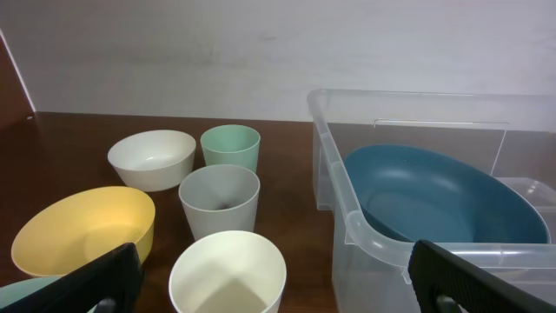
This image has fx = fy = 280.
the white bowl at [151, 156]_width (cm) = 11.3
